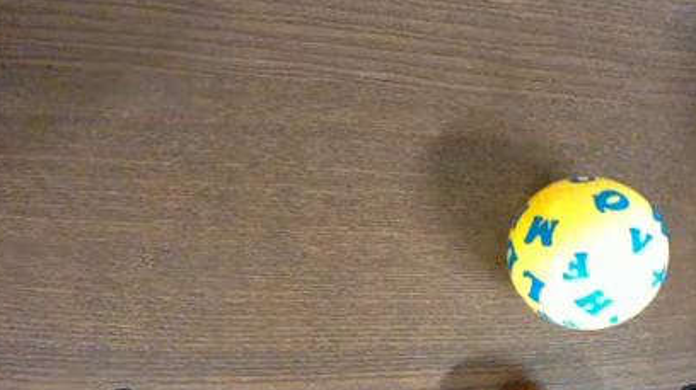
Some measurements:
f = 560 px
- the point at (x=294, y=63) depth (from camera): 279 millimeters
- depth of the point at (x=248, y=310): 257 millimeters
- camera range to the point at (x=52, y=99): 274 millimeters
- range the point at (x=248, y=310) to the point at (x=45, y=103): 134 millimeters
